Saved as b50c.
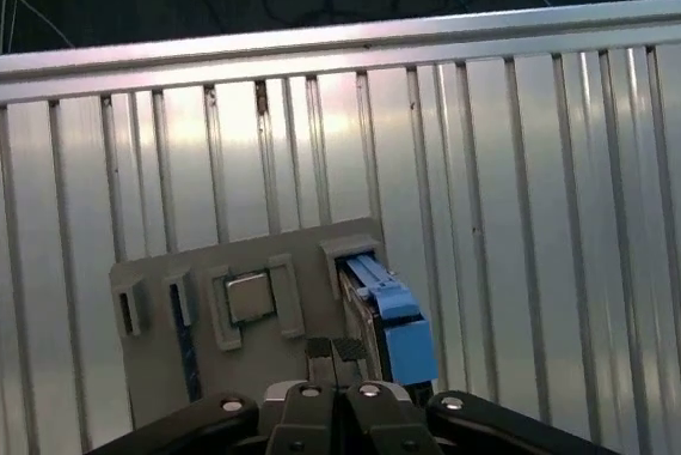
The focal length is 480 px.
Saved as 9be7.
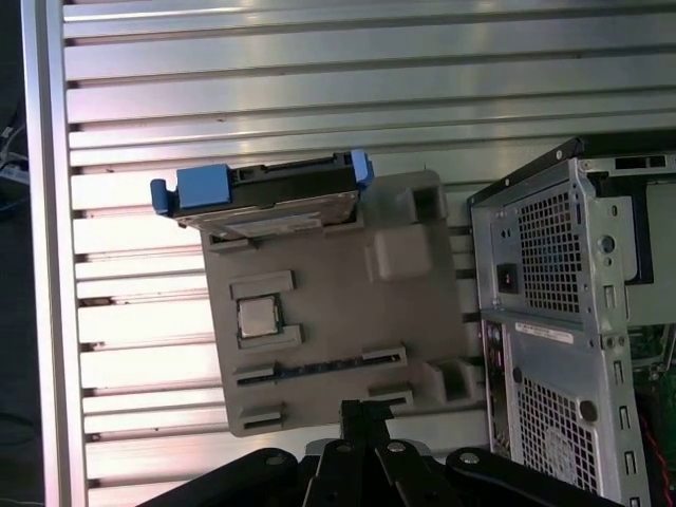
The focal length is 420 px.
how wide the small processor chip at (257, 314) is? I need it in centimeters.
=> approximately 3.5cm
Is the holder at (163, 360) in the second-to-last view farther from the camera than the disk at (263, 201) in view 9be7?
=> yep
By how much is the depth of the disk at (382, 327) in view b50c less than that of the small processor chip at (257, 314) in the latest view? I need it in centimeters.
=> 14.8cm
